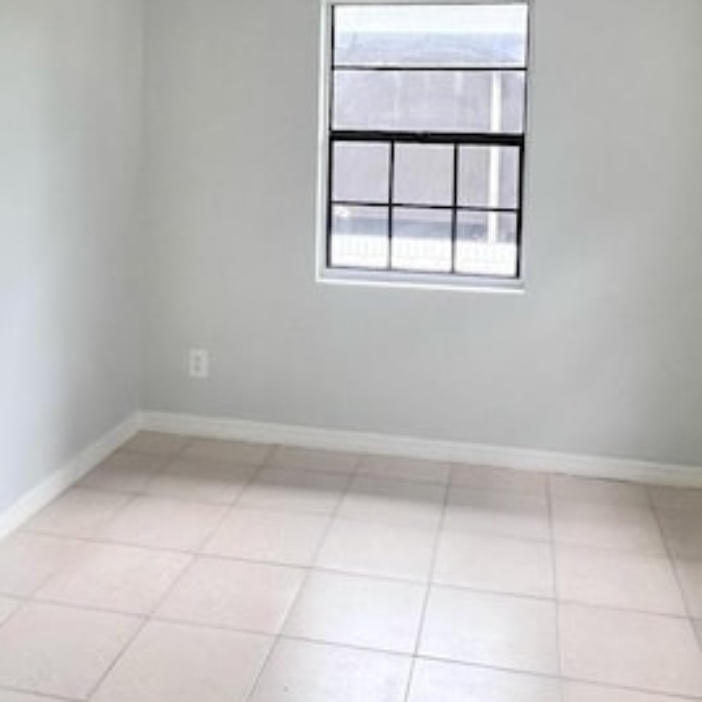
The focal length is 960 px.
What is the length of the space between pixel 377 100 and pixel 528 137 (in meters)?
0.71

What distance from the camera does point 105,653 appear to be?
9.16ft

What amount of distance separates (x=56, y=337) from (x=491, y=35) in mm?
2236

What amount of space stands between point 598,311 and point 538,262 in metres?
0.33

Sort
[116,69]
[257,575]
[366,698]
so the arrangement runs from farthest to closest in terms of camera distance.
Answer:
[116,69]
[257,575]
[366,698]

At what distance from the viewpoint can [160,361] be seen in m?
4.61

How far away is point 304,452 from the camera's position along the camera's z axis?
4460 millimetres

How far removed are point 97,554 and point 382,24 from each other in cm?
253

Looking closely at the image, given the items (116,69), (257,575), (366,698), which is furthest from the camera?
(116,69)

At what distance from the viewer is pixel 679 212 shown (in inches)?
157

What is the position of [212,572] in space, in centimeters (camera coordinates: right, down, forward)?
(-47, 73, 329)

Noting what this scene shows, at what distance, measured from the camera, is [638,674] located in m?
2.78

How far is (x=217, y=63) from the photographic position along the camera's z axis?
4.26 metres

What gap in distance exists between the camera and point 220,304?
4481 millimetres

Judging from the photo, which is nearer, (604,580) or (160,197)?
(604,580)

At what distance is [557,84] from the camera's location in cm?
397

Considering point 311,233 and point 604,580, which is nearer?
point 604,580

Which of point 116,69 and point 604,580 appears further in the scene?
point 116,69

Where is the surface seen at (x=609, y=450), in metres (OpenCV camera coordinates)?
(1.11, 0.41, 4.24)

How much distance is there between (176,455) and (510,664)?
6.68ft

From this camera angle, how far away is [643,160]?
397 centimetres

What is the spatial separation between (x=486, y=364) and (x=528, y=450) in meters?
0.42

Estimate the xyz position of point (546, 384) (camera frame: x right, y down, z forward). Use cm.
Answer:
(85, 13, 424)
